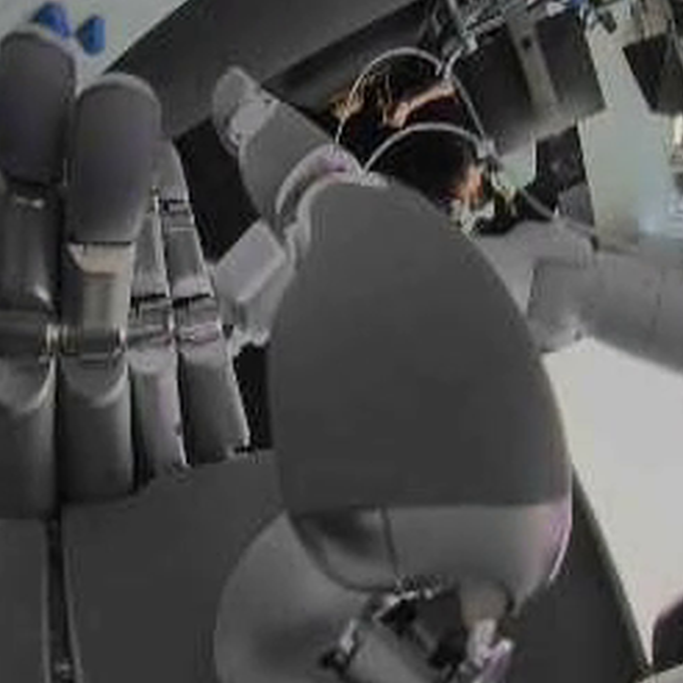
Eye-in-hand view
how much farther is the surface at (498, 115) compared to the surface at (123, 51)
Round it. about 36 inches
In terms of distance from the camera, does the surface at (126, 18) exceed the surface at (156, 73)? no
How far does the surface at (565, 1) lie from the point of view of this shot? Round it. about 44 inches
